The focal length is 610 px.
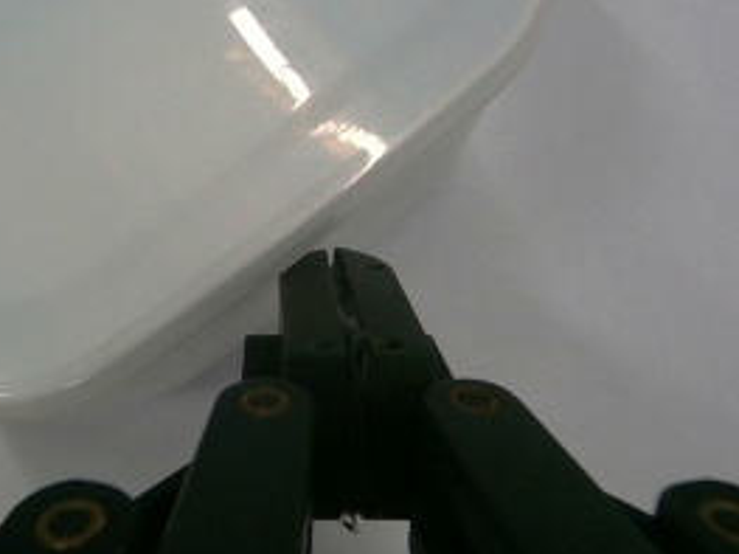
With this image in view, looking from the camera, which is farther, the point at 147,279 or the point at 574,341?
the point at 574,341

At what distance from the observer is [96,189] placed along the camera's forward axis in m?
0.087

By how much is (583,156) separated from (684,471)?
0.075m

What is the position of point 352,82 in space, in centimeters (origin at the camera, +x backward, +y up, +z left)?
(-9.0, 2.9, 0.3)

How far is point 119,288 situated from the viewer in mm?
84

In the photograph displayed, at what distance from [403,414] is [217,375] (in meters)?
0.079

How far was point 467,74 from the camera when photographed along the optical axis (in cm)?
9.0

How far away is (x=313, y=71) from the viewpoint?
9.0 centimetres

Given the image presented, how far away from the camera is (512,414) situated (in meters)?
0.072

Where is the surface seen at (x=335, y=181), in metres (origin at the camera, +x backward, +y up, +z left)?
(-0.087, 0.014, 0.005)

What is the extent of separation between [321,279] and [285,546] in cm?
5.2

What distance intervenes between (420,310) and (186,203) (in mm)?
76

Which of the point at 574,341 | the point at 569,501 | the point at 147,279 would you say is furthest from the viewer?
the point at 574,341

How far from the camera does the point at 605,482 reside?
0.143 metres

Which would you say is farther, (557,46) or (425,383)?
(557,46)

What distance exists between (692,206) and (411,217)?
2.58 inches

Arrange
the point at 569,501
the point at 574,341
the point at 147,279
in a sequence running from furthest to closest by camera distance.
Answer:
1. the point at 574,341
2. the point at 147,279
3. the point at 569,501

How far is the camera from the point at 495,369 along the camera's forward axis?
0.147m

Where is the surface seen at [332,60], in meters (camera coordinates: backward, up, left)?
(-0.091, 0.032, 0.006)

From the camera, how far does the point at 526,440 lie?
6.8cm

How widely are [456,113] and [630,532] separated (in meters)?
0.059

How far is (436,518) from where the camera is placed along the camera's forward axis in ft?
0.241
